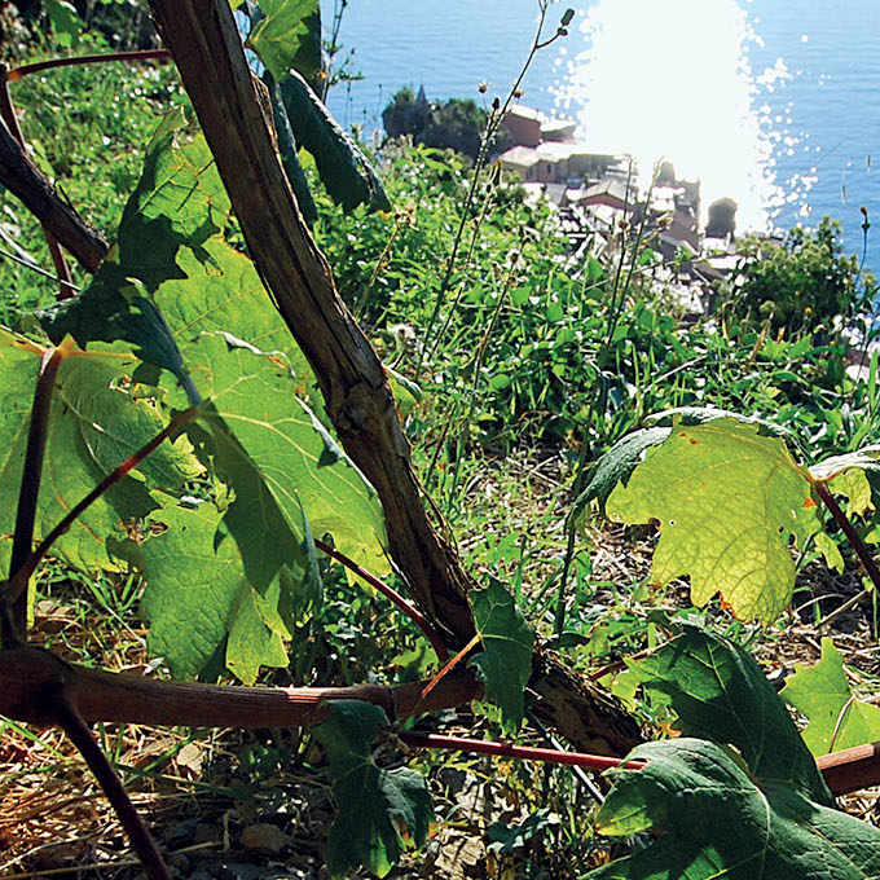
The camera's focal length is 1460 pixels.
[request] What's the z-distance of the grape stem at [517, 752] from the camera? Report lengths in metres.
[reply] Roughly 0.342 metres
